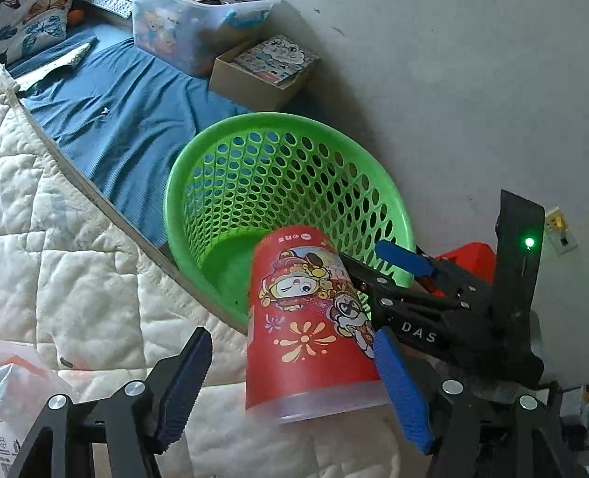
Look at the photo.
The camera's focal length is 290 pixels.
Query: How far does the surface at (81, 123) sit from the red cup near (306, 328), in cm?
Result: 74.5 centimetres
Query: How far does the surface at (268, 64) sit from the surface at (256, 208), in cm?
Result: 52.7 centimetres
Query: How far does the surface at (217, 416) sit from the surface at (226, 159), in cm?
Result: 27.9 centimetres
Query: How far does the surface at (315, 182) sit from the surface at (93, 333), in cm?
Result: 34.2 centimetres
